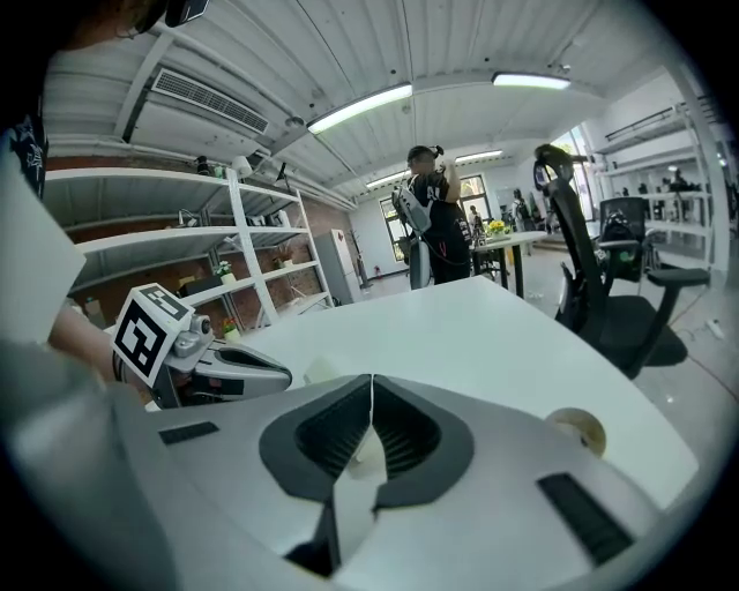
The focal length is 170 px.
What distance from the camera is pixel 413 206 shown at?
3.866 feet

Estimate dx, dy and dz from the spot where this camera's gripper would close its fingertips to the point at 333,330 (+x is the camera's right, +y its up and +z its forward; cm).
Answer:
(-9.3, -4.7, 33.2)

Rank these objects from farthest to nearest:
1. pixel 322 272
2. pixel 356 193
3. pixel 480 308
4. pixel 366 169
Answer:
pixel 356 193 > pixel 366 169 > pixel 322 272 > pixel 480 308

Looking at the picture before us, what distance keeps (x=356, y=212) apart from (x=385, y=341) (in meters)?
5.258

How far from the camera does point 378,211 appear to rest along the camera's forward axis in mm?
4752

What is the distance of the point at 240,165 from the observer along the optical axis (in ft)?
3.894

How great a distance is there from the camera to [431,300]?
1.468ft

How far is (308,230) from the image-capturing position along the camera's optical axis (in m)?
2.065

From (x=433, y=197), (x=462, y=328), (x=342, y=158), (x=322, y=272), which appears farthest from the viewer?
(x=342, y=158)

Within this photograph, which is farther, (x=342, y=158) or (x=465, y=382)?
(x=342, y=158)

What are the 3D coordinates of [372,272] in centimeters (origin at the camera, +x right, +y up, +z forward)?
(1.8, 58.8, 528.6)

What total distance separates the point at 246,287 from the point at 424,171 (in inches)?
84.59

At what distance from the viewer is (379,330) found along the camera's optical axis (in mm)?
364

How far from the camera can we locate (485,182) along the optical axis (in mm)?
3833

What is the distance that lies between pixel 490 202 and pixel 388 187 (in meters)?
2.885

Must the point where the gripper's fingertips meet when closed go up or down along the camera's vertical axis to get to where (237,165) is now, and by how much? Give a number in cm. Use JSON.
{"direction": "up", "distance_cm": 124.4}

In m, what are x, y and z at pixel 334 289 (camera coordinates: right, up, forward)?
(-0.674, 0.054, 3.076)

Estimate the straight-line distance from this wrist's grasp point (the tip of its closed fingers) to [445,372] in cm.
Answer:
13.9

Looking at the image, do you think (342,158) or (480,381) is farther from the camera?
(342,158)

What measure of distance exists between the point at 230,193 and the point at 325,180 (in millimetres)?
3109

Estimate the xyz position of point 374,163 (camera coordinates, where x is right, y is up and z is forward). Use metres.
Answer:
(0.062, 2.787, 3.257)

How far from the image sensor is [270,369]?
0.563 feet

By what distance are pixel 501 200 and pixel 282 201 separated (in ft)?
17.196

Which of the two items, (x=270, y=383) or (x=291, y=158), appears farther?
(x=291, y=158)

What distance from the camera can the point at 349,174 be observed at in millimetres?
3458

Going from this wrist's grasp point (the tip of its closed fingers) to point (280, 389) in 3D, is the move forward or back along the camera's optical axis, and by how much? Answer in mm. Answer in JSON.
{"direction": "forward", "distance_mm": 61}

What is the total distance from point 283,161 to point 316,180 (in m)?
1.179
